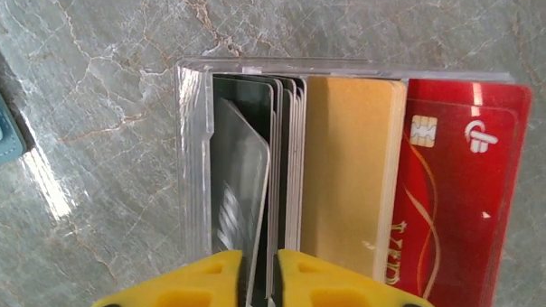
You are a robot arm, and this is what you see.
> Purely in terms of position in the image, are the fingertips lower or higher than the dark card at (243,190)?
lower
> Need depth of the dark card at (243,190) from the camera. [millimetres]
approx. 128 millimeters
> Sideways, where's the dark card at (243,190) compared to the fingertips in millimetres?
6 millimeters to the left
